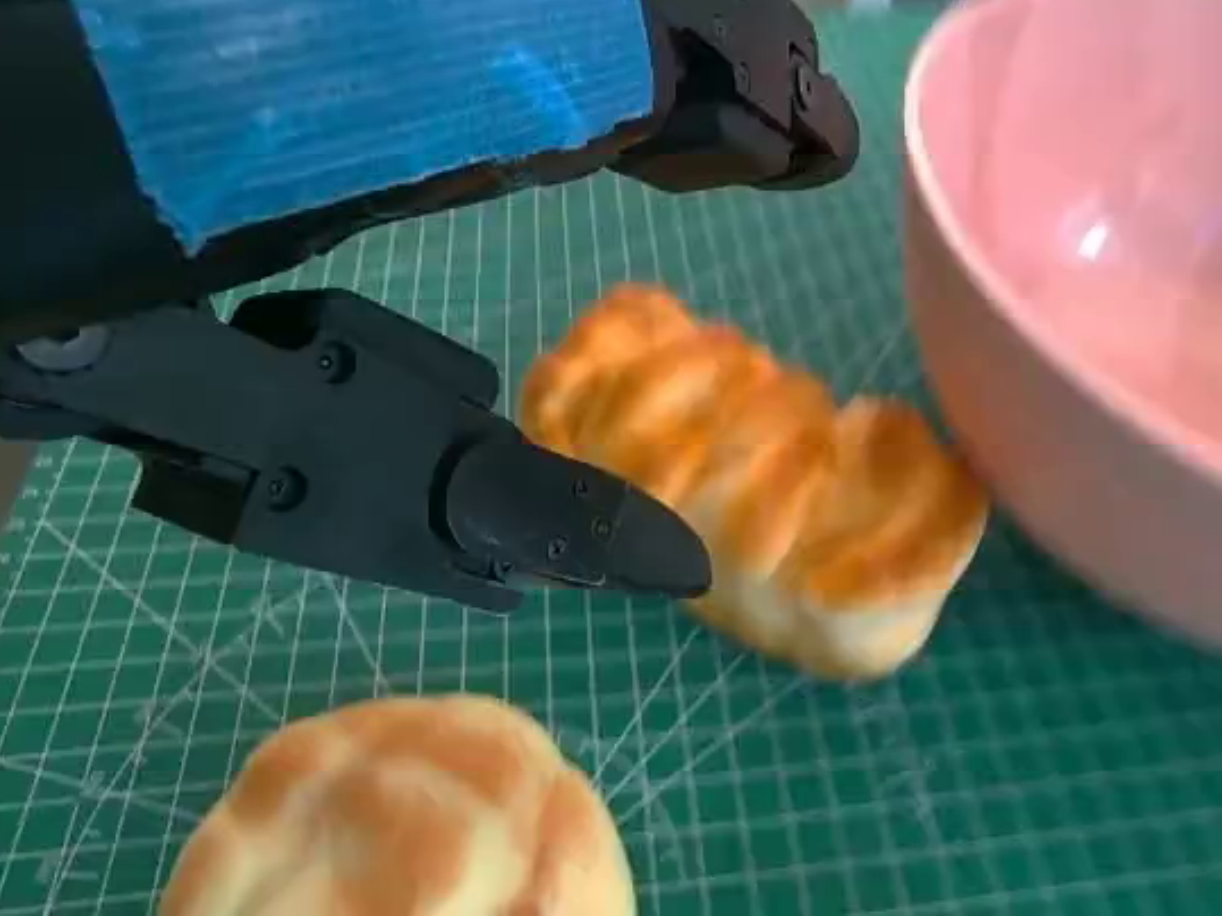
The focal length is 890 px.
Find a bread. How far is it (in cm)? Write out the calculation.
Pixel: (393, 808)
Endpoints: (216, 806), (604, 806)
Size in the image = 604 - 216 = 388 px
True size ≈ 6.5 cm
Depth = focal length · true size / size in the image = 890 · 6.5 / 388 = 14.9 cm
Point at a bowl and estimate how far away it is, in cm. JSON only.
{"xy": [1155, 139], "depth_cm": 26.9}
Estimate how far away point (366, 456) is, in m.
0.088
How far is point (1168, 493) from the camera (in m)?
0.136
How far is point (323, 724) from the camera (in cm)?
15.3
